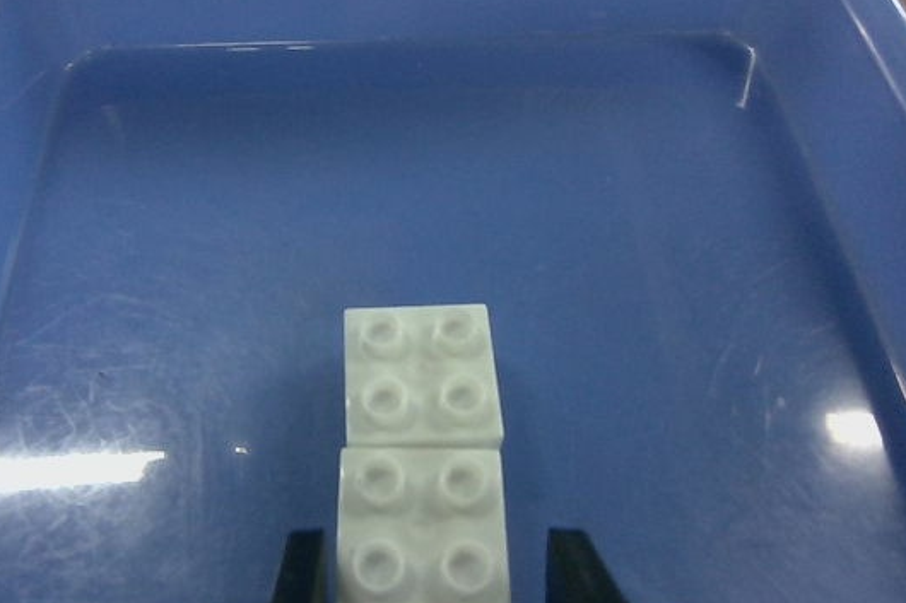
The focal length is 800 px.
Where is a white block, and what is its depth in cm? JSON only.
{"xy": [421, 388], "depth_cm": 16.6}
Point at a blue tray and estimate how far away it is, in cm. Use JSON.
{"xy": [178, 140], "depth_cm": 23.2}
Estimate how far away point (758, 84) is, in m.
0.243
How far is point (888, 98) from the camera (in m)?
0.202
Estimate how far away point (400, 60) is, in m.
0.251
